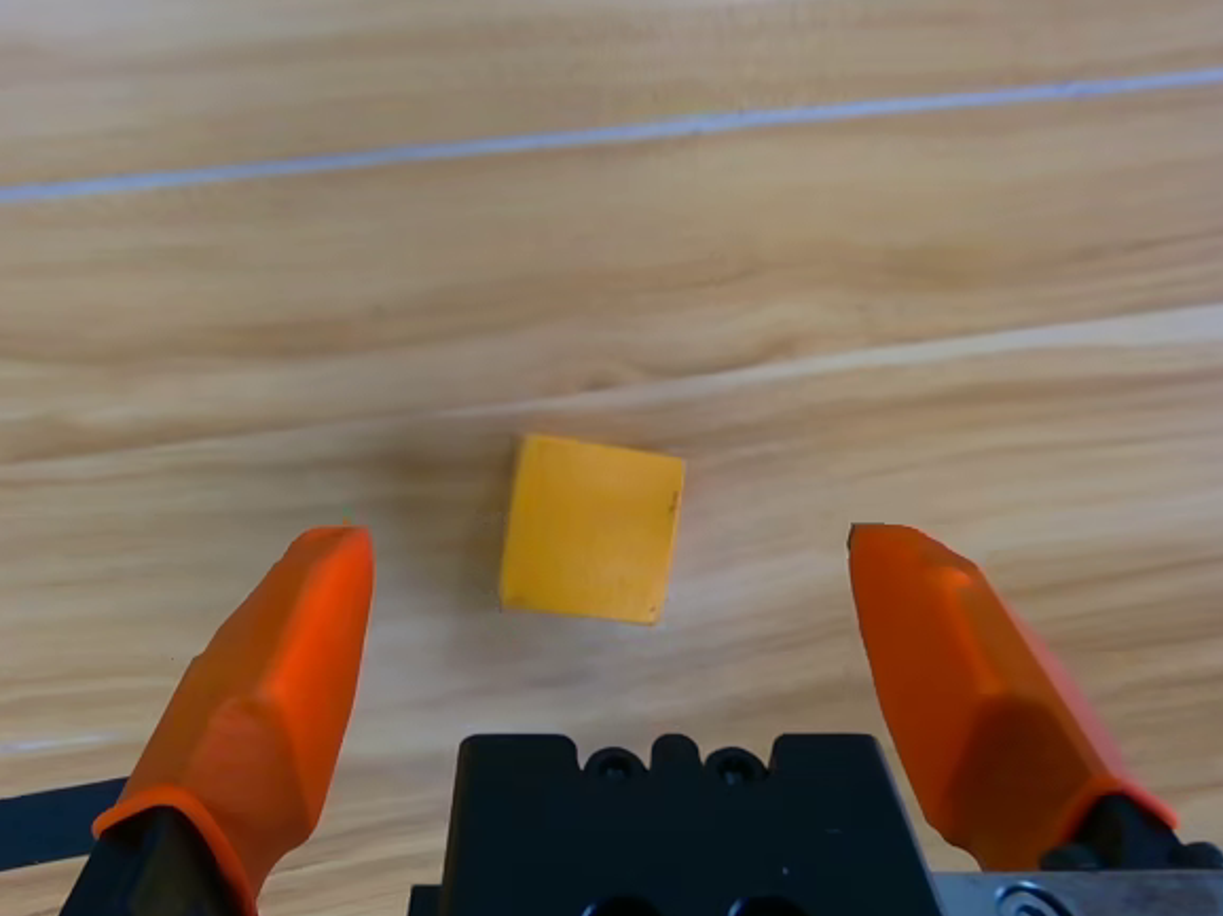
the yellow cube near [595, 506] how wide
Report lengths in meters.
0.039 m.
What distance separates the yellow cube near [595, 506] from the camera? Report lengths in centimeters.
19.0 cm.
